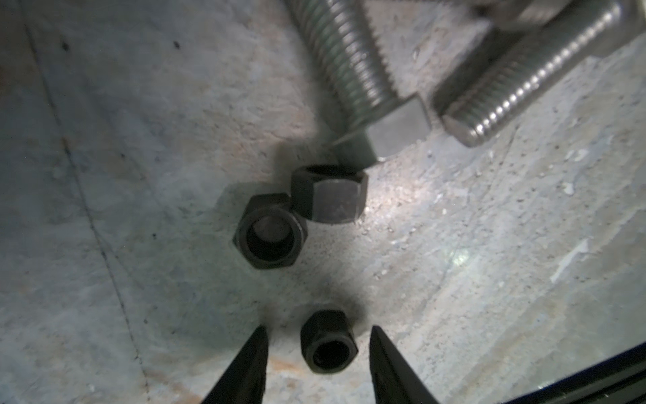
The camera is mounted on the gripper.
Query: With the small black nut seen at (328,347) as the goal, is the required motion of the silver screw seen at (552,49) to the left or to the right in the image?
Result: Left.
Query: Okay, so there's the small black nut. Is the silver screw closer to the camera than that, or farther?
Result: Closer.
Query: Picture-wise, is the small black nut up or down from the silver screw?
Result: Down.
